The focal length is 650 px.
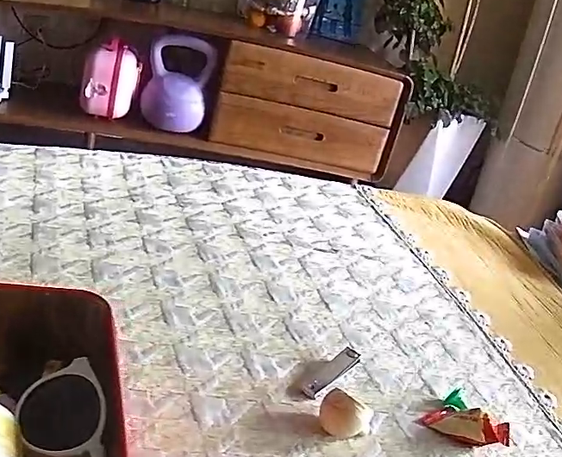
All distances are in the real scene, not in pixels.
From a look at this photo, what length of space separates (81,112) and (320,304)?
1.393m

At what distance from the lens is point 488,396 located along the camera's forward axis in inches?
17.40

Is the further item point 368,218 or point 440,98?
point 440,98

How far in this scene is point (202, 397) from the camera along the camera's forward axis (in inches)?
13.91

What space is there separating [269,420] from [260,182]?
0.357 m

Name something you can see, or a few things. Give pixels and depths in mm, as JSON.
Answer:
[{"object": "pink case", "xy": [109, 79], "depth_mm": 1643}, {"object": "purple kettlebell", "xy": [174, 82], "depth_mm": 1690}, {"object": "long low wooden sideboard", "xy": [47, 110], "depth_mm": 1687}]

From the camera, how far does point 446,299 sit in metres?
0.558

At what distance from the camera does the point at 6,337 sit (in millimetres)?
304

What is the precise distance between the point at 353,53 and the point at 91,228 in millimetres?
1497

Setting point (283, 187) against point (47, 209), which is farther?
point (283, 187)

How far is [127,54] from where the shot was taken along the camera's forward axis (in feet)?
5.441

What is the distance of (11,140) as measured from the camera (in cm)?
176.0

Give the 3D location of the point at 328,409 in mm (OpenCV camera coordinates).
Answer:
(28, 100, 352)

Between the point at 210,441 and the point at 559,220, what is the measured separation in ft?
2.072

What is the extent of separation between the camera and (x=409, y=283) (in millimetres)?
564

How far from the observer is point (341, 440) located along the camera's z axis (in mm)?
356

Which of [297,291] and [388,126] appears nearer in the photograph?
[297,291]

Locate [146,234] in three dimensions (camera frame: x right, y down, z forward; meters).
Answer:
(-0.107, 0.004, 0.509)
